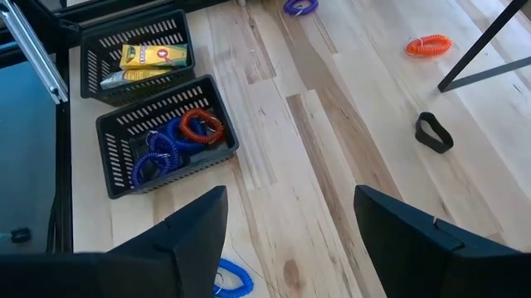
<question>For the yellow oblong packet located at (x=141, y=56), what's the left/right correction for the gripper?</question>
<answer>left by 0.201m</answer>
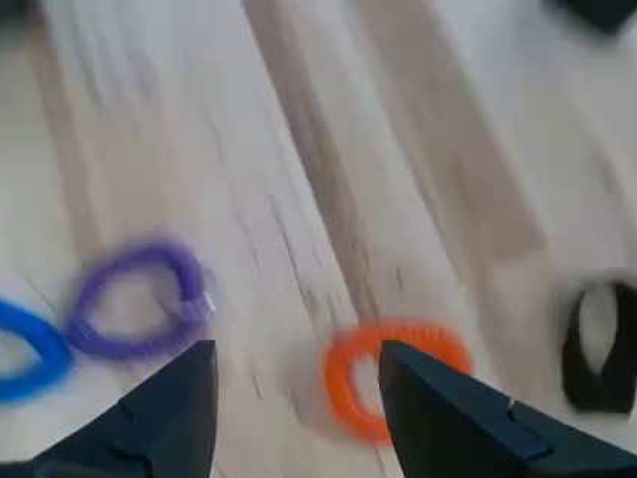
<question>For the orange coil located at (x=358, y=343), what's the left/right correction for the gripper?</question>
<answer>right by 0.026m</answer>
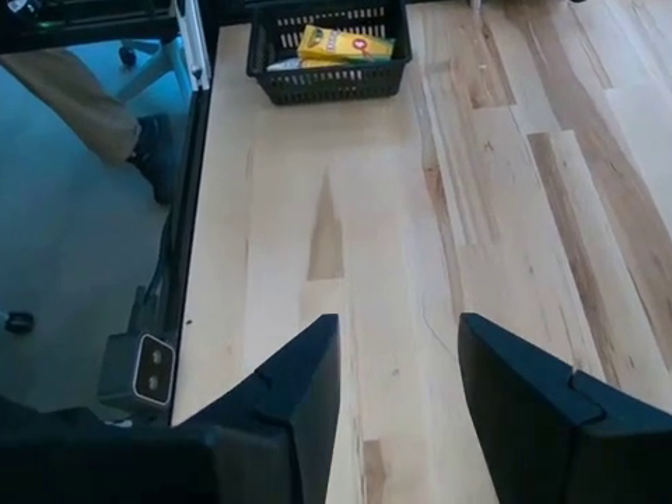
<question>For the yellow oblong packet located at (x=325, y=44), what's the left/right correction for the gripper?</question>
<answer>left by 0.051m</answer>
